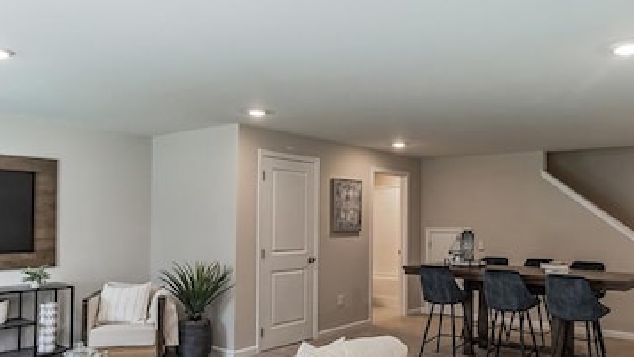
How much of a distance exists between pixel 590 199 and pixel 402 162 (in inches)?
98.7

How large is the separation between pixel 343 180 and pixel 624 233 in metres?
3.27

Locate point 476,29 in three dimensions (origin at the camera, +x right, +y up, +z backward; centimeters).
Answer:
(75, 69, -263)

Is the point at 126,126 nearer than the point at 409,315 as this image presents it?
Yes

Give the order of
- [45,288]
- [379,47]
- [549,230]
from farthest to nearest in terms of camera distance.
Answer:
[549,230], [45,288], [379,47]

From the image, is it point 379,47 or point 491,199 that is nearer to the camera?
point 379,47

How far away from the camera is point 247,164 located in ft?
17.7

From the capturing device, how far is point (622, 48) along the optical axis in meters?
2.83

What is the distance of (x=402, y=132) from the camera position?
18.3 feet

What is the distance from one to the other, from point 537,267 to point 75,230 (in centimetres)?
469

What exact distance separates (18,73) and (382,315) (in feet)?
17.4

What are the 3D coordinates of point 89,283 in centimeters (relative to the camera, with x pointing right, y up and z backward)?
(-227, -106, -566)

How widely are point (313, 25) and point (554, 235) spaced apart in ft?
17.1

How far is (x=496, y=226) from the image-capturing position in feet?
23.6

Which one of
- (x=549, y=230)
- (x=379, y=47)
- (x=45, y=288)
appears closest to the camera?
(x=379, y=47)

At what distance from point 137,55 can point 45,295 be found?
321cm

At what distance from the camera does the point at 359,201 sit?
6.71 meters

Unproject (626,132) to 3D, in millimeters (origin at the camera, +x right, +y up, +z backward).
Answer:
(3074, 454, -5420)

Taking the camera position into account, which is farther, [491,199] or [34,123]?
[491,199]

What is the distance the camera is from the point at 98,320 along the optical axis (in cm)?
497

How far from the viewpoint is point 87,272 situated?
5.65m

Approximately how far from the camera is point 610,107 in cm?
426

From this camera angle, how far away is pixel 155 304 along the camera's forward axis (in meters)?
4.97
